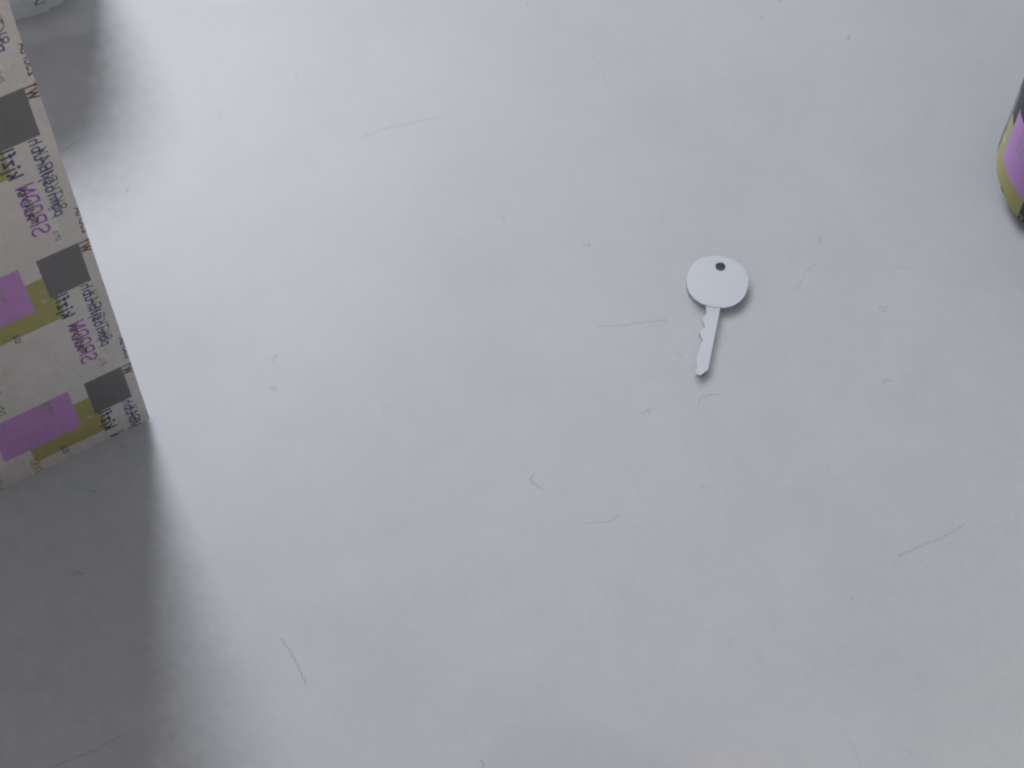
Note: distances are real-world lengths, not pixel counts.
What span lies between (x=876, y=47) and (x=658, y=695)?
303 mm

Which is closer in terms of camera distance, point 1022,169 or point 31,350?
point 31,350

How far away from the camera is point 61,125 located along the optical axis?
0.76m

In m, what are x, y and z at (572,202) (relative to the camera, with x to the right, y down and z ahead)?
(0.024, -0.072, 0.742)

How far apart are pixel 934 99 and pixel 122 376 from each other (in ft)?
1.14

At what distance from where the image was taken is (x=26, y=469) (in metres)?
0.68

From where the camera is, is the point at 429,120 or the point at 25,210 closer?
the point at 25,210

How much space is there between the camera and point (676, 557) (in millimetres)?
666

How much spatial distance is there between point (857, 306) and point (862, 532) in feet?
0.32

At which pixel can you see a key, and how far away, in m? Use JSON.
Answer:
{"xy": [714, 297], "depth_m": 0.717}

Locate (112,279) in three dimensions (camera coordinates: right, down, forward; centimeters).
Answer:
(-15.4, -4.0, 72.3)

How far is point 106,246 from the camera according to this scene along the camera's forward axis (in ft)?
2.40

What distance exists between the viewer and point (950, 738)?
0.63 meters

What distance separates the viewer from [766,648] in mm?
649

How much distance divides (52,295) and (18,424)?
2.67 inches

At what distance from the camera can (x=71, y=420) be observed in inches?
26.19

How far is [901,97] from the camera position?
769mm

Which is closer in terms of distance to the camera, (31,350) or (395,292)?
(31,350)
